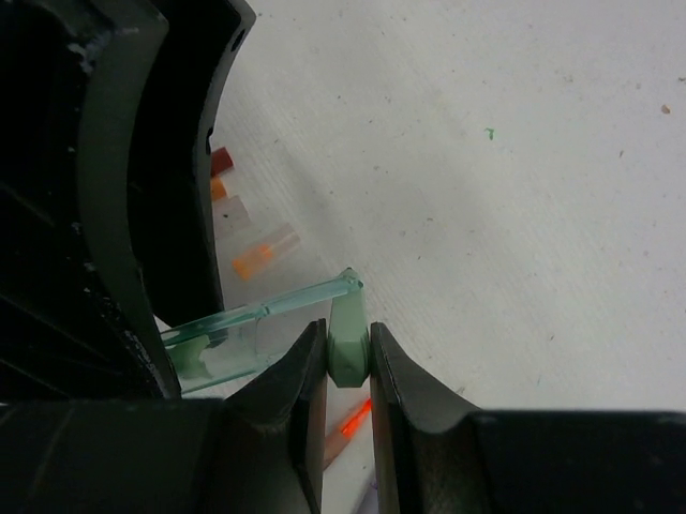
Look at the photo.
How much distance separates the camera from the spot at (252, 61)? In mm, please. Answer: 252 mm
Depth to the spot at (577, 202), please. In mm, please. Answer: 263 mm
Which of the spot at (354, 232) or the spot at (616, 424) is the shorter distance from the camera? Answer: The spot at (616, 424)
